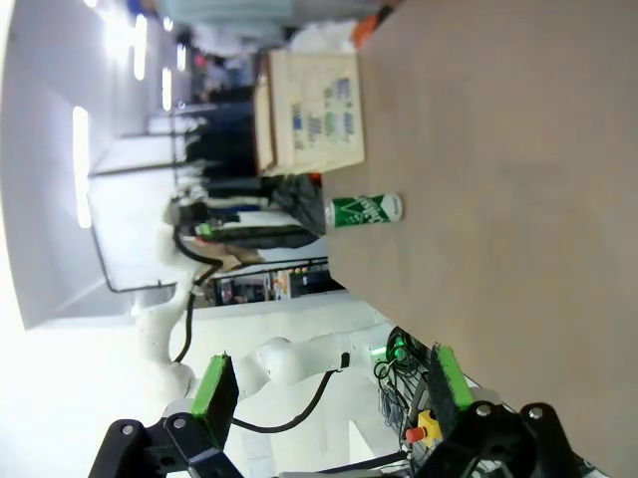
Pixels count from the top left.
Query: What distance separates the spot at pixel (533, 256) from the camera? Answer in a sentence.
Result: The depth of the spot at pixel (533, 256) is 35.0 centimeters.
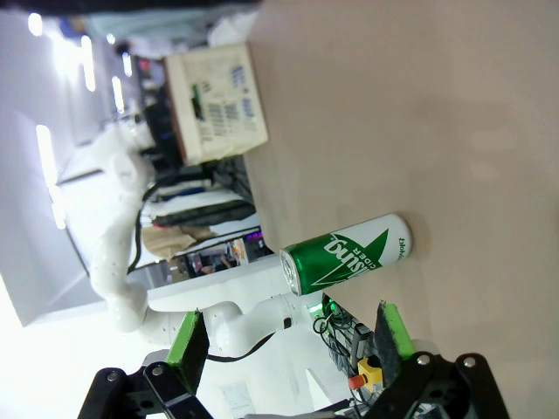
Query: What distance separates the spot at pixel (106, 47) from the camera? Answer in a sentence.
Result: The depth of the spot at pixel (106, 47) is 339.8 centimeters.
